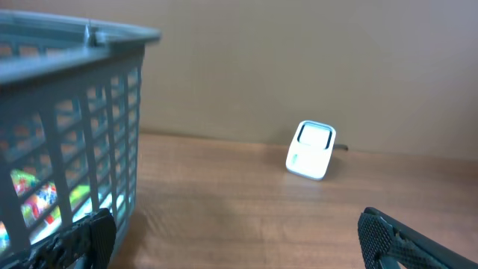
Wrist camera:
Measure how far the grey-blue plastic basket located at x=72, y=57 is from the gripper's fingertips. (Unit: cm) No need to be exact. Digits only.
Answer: 14
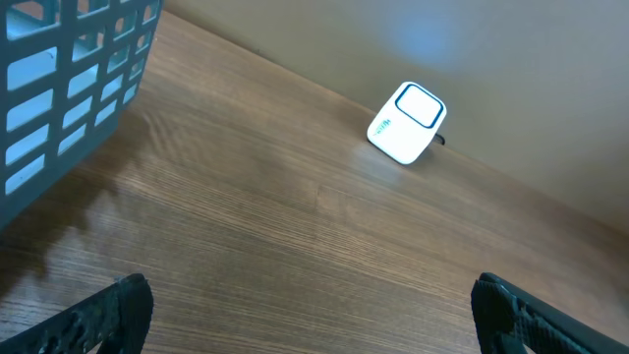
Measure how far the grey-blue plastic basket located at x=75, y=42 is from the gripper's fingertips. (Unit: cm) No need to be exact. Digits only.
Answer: 16
